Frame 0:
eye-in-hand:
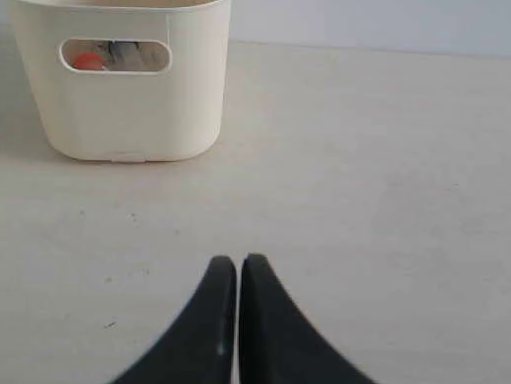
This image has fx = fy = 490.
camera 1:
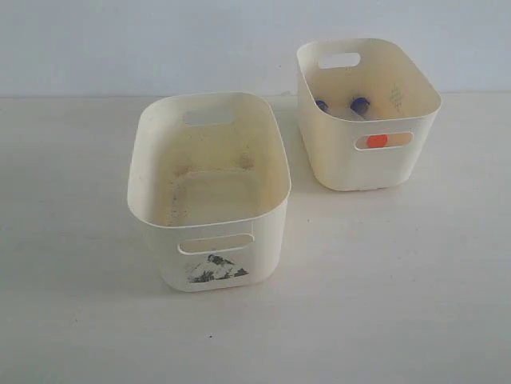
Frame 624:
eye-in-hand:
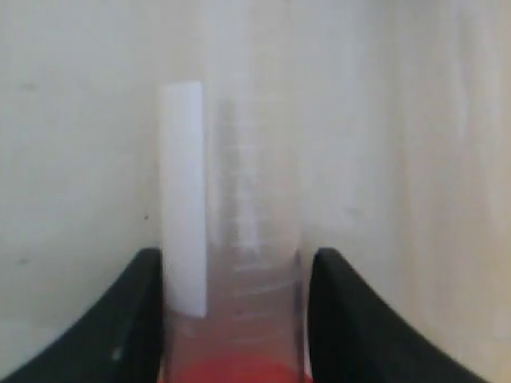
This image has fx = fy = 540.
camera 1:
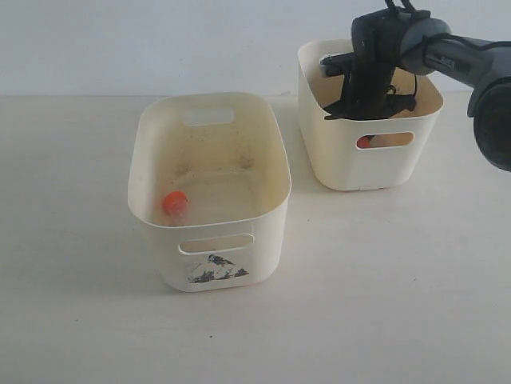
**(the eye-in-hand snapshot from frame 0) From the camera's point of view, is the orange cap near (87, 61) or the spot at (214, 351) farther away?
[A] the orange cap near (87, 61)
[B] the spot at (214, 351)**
[A] the orange cap near (87, 61)

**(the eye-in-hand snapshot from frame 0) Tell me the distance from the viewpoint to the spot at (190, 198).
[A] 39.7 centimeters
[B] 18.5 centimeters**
[A] 39.7 centimeters

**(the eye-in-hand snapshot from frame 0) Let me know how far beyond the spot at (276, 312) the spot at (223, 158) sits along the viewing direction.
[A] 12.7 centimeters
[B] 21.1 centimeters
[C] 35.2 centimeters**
[C] 35.2 centimeters

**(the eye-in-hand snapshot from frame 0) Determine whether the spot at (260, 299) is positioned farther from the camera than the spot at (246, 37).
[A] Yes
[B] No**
[B] No

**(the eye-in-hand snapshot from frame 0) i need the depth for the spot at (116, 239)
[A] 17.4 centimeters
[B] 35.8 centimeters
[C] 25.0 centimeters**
[B] 35.8 centimeters

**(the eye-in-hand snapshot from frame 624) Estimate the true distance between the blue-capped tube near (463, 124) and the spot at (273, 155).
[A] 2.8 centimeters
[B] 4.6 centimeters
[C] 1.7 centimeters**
[B] 4.6 centimeters

